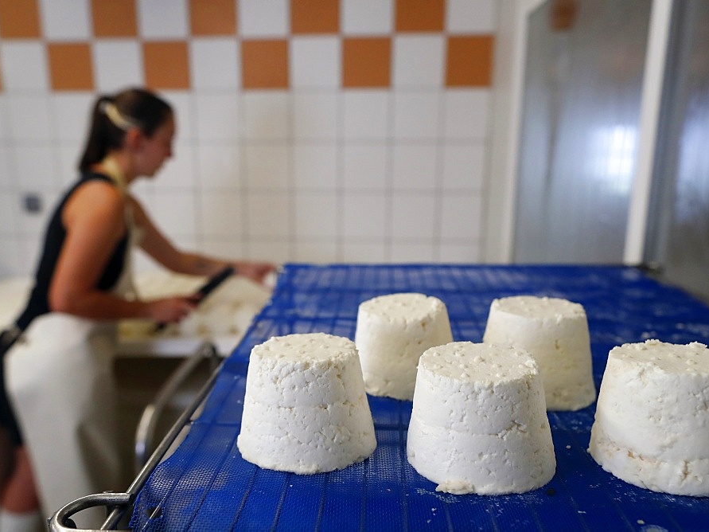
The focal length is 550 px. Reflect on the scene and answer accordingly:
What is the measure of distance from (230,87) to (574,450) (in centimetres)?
185

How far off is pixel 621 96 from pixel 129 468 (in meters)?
1.79

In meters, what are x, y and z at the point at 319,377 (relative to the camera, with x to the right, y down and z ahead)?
(-0.04, 0.11, 0.57)

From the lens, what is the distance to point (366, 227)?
216 cm

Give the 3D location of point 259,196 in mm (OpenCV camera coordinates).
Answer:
(-372, -273, 2150)

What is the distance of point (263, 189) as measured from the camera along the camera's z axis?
214cm

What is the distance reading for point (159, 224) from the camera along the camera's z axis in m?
2.19

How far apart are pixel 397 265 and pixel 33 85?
5.49 ft

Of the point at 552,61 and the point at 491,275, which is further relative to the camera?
the point at 552,61

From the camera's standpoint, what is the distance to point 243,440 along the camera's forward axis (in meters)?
0.59

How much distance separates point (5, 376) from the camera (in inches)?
57.2

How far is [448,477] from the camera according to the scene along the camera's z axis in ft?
1.77

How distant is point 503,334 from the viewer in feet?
2.41

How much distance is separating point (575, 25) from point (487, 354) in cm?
122

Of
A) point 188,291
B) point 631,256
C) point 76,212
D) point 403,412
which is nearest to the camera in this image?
point 403,412

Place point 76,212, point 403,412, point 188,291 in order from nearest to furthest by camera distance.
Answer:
point 403,412 < point 76,212 < point 188,291

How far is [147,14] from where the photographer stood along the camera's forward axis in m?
2.02

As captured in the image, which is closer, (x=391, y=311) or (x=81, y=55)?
(x=391, y=311)

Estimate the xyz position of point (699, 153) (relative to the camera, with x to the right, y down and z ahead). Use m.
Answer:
(0.65, -0.21, 1.02)

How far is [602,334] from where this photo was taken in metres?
0.88

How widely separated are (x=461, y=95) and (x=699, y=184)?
114 cm

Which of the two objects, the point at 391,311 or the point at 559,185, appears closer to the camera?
the point at 391,311

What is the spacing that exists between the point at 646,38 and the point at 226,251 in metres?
1.62
